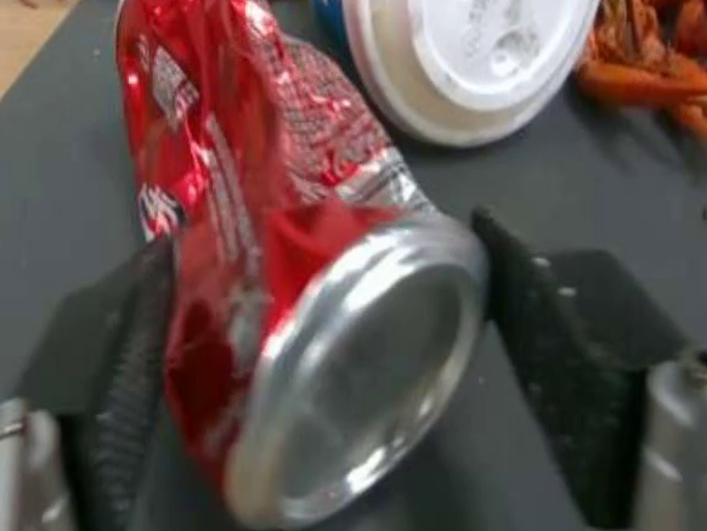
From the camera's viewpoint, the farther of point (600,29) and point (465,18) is point (600,29).
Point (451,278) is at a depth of 10.7 cm.
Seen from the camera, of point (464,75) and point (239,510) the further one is point (464,75).
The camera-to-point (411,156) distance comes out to 20.9 cm.
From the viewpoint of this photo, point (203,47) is 15.5 cm away.
